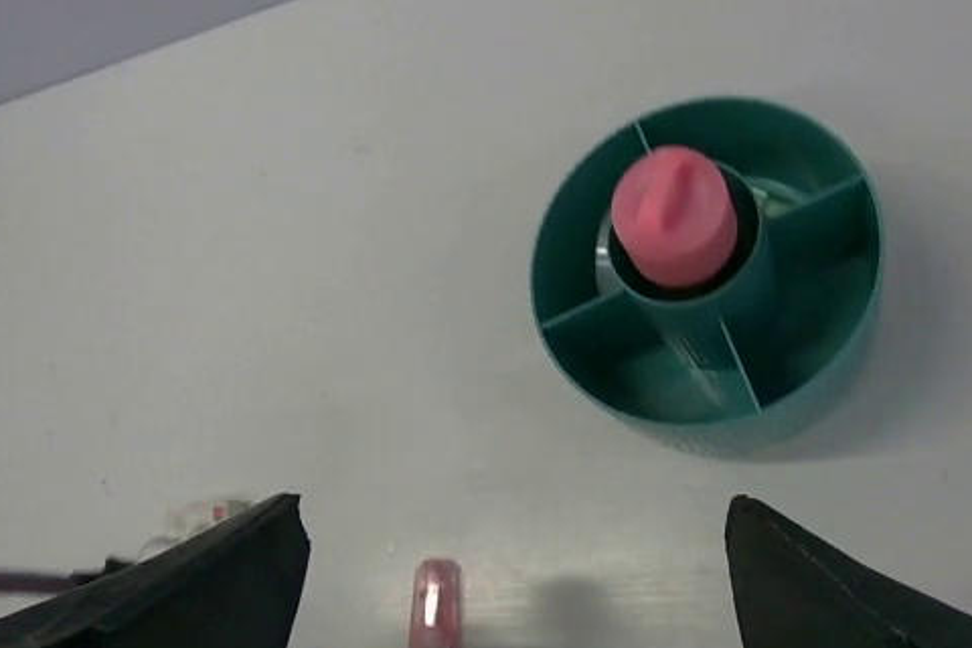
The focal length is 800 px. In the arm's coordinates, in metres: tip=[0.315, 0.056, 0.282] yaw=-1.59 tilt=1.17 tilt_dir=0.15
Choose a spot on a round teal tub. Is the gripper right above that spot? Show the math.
Round teal tub: pixel (831, 318)
Spot straight below the gripper: (744, 588)
Gap right in the picture ~ 0.053 m
Gap up in the picture ~ 0.123 m
Picture right, in the arm's axes = (cos(yaw), sin(yaw)) = (cos(-1.59), sin(-1.59)) = (-0.019, -1.000)
Picture up, in the arm's axes = (-sin(yaw), cos(yaw)) = (1.000, -0.019)
Move = gap right * picture right + gap up * picture up = 0.053 * (-0.019, -1.000) + 0.123 * (1.000, -0.019) = (0.122, -0.055) m
Goal = tip + move = (0.315, 0.056) + (0.122, -0.055) = (0.437, 0.001) m
Length of the move = sqrt(0.122**2 + (-0.055)**2) = 0.134 m
Lined up (within 0.02 m)? 0.134 >= 0.02, so no
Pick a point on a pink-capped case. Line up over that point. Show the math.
Pink-capped case: pixel (685, 217)
Spot straight below the gripper: (744, 588)
Gap right in the picture ~ 0.013 m (measured parallel to the ground, though from here the point appears left of the landing spot)
Gap up in the picture ~ 0.116 m
Picture right, in the arm's axes = (cos(yaw), sin(yaw)) = (cos(-1.59), sin(-1.59)) = (-0.019, -1.000)
Picture up, in the arm's axes = (-sin(yaw), cos(yaw)) = (1.000, -0.019)
Move = gap right * picture right + gap up * picture up = 0.013 * (-0.019, -1.000) + 0.116 * (1.000, -0.019) = (0.116, -0.015) m
Goal = tip + move = (0.315, 0.056) + (0.116, -0.015) = (0.431, 0.041) m
Length of the move = sqrt(0.116**2 + (-0.015)**2) = 0.117 m
Already lined up (within 0.02 m)? 0.117 >= 0.02, so no
